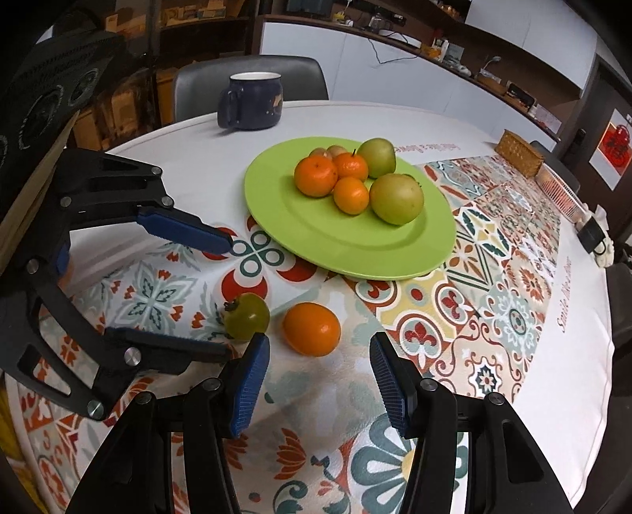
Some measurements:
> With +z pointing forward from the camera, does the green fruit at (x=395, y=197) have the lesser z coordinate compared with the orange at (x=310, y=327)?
no
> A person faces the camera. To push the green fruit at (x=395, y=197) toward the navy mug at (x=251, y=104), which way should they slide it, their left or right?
right
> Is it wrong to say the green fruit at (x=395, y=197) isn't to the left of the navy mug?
no
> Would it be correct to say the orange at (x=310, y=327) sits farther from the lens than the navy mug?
no
